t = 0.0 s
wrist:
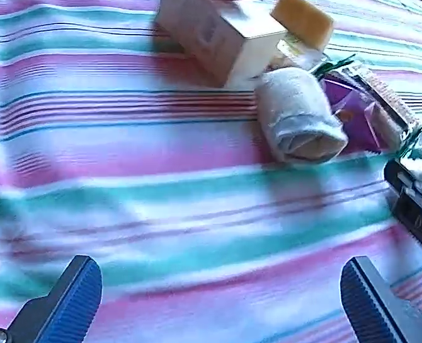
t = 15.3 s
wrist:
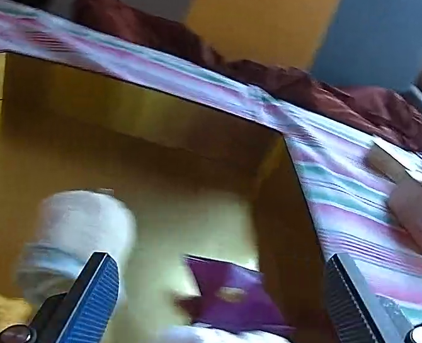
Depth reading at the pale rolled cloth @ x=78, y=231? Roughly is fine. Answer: 7 inches
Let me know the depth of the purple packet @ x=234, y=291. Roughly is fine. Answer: 8 inches
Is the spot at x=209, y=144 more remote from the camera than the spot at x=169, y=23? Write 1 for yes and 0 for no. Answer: 0
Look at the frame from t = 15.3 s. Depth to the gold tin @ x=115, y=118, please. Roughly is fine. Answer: 13 inches
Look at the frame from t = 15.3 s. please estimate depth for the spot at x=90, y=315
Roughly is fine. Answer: 4 inches
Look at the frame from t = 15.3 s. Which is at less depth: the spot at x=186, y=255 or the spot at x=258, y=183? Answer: the spot at x=186, y=255
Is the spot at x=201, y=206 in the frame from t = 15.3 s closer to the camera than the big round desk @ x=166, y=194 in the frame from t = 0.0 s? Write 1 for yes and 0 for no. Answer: 0
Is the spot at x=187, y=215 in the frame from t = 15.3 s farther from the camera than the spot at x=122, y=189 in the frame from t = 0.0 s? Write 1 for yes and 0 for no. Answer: 1
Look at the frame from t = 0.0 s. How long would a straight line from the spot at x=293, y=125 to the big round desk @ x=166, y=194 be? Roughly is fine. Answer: 4 inches
